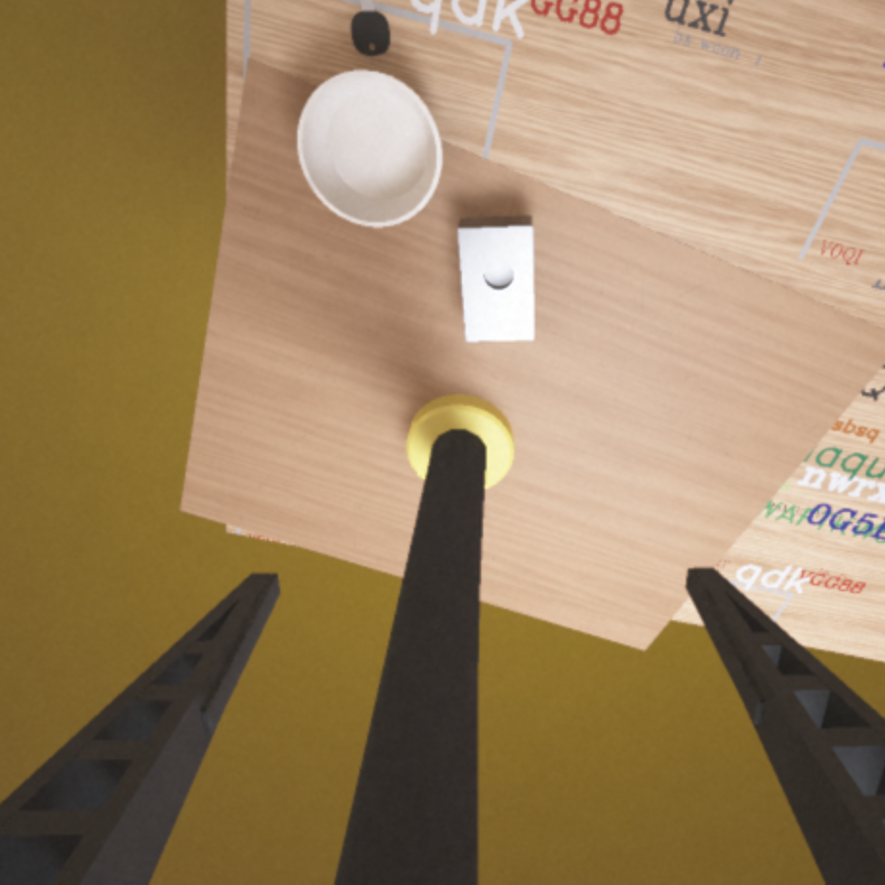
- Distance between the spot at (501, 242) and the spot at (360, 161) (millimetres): 109
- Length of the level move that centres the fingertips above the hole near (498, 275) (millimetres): 62
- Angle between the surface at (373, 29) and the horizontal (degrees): 0
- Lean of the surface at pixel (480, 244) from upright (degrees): 90
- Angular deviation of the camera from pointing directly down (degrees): 35
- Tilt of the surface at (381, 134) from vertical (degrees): 90
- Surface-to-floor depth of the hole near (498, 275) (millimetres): 9
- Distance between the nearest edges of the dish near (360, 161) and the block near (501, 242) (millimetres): 25
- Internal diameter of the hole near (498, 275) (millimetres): 21
